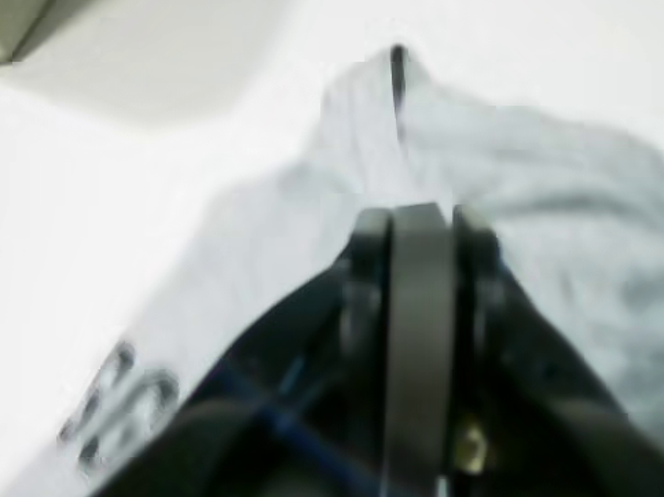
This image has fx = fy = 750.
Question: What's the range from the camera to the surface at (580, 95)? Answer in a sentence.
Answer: The photo places the surface at (580, 95) at a depth of 14.2 in.

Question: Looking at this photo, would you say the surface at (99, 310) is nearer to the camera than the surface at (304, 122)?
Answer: yes

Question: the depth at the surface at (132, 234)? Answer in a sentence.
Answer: Measured from the camera, the surface at (132, 234) is 12.5 in away.

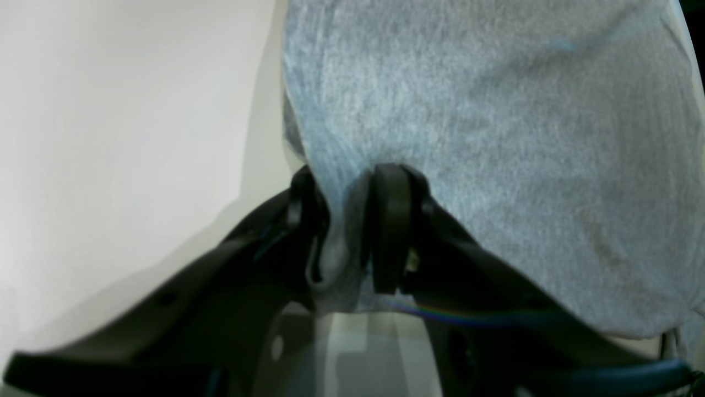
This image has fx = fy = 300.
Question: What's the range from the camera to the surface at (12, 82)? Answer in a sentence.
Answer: The photo places the surface at (12, 82) at a depth of 3.5 in.

